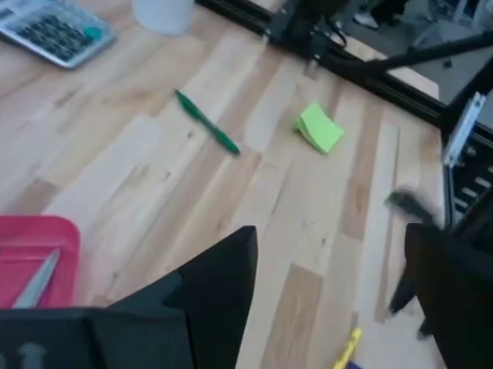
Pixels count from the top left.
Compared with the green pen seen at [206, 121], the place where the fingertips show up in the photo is lower.
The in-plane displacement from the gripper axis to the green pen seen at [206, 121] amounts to 14 centimeters left and 4 centimeters down.
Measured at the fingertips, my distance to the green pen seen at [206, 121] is 43 centimeters.
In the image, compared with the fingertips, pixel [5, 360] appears lower.
